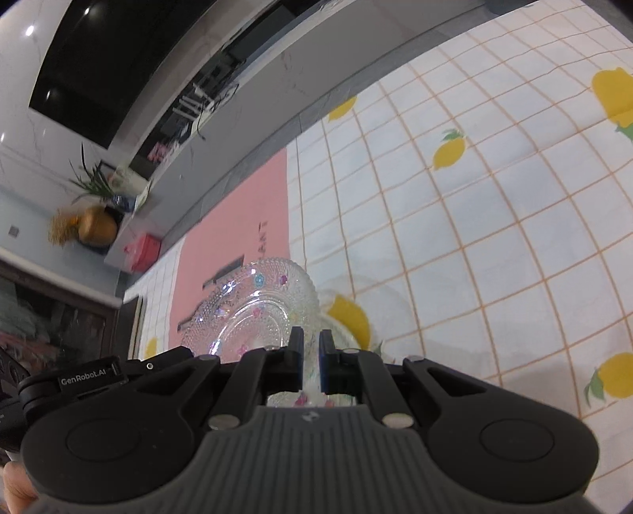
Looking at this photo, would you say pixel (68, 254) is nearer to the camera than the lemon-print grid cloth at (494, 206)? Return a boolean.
false
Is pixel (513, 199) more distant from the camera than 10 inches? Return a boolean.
false
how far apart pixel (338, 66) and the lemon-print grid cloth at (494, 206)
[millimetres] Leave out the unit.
1268
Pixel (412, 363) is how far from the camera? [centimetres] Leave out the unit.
8.6
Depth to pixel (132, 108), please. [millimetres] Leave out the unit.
1342
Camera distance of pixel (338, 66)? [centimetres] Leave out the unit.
112.5
